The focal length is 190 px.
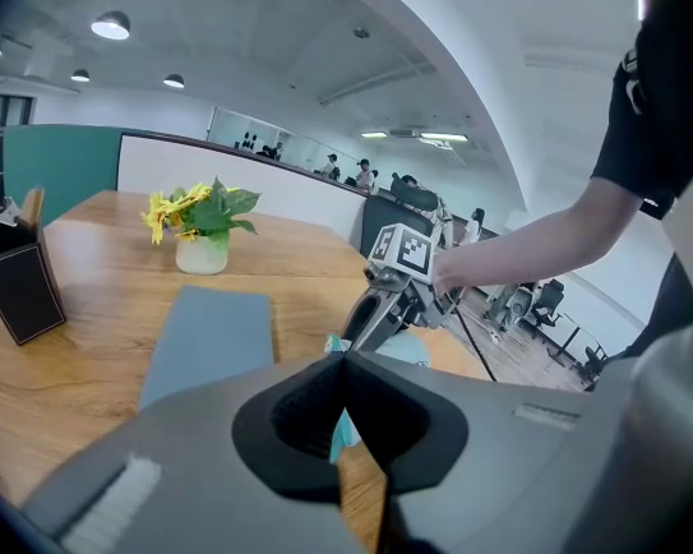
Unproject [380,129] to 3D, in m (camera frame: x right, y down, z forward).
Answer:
(0.936, -3.939, 4.247)

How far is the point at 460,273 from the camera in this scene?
0.268m

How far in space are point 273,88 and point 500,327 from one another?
279.86 inches

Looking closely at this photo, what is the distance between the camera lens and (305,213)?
2.840 ft

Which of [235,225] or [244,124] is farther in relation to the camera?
[244,124]

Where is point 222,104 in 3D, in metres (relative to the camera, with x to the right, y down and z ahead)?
(-3.049, -4.110, 3.085)

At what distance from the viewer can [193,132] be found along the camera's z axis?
326.1cm

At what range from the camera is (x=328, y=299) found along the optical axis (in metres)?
0.429

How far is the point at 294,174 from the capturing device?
73.4 centimetres

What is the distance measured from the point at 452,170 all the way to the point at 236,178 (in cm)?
488.9

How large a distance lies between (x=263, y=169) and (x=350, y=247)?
1.585 ft

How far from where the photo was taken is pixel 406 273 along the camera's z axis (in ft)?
0.805

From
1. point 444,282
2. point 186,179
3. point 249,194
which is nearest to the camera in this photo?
point 444,282

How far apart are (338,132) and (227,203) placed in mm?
5927

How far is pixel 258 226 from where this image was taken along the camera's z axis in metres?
0.626

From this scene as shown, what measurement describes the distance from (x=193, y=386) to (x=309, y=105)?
609.6 centimetres

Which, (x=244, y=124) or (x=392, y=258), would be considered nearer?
(x=392, y=258)

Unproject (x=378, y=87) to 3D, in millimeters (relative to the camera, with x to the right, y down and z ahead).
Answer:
(654, -3808, 2790)

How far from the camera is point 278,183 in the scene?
0.722m

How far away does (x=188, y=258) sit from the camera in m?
0.297

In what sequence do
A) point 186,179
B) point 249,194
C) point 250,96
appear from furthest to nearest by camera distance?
1. point 250,96
2. point 186,179
3. point 249,194

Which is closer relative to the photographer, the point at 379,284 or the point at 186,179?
the point at 379,284

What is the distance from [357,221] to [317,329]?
82.2 centimetres
